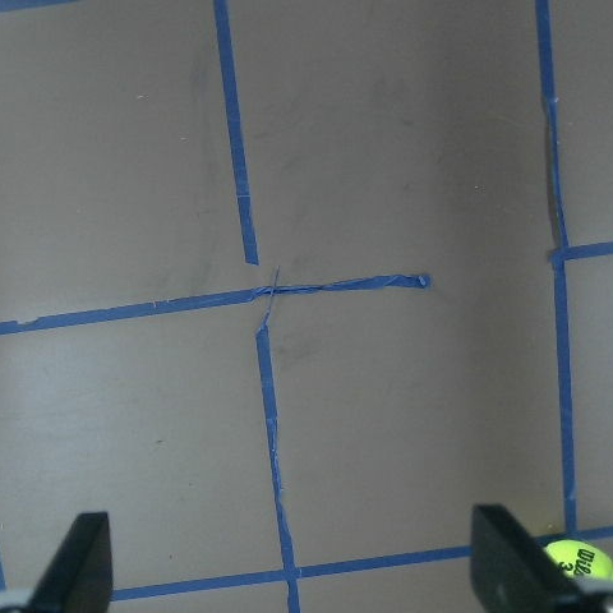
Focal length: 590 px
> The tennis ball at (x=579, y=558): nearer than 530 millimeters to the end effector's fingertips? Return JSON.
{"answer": true}
